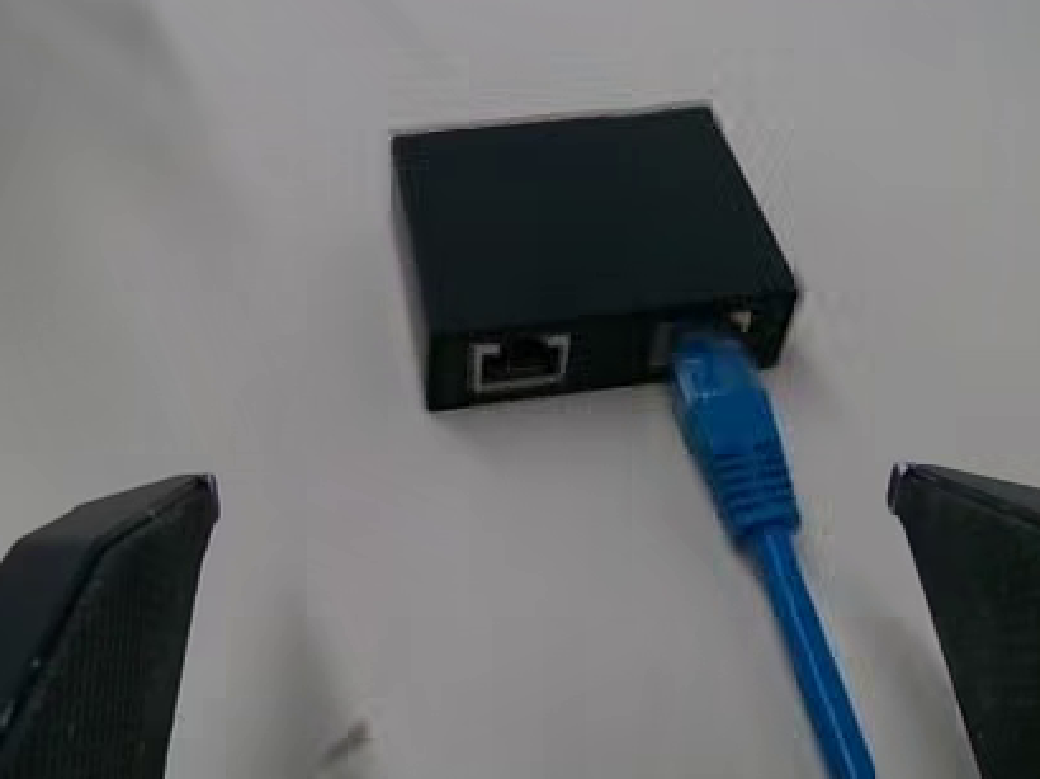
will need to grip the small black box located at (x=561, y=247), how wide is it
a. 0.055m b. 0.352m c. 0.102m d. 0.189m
a.
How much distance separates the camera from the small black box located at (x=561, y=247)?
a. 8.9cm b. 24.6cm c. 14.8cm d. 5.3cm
c.
